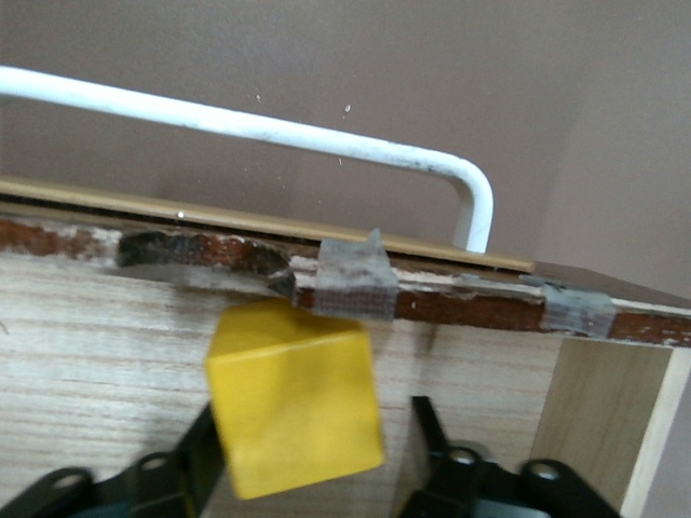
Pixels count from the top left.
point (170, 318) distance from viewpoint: 6.3 in
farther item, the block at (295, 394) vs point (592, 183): point (592, 183)
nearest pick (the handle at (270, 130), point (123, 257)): point (123, 257)
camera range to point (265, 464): 4.9 in
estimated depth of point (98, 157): 9.7 in
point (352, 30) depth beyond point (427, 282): 5.8 in
